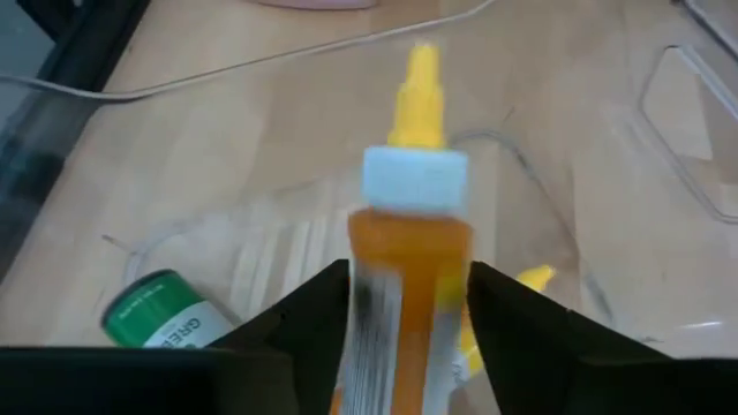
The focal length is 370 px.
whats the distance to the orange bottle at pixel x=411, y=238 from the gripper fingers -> approx. 2.0 centimeters
